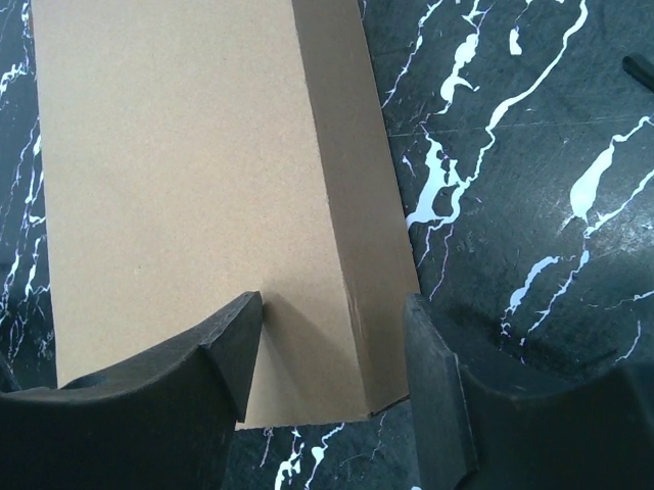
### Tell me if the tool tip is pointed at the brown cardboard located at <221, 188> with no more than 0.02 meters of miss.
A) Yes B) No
B

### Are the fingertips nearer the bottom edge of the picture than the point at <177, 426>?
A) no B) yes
A

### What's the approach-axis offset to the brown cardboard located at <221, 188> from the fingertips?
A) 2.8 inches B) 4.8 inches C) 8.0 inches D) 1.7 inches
D

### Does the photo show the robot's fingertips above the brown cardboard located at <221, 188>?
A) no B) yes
A

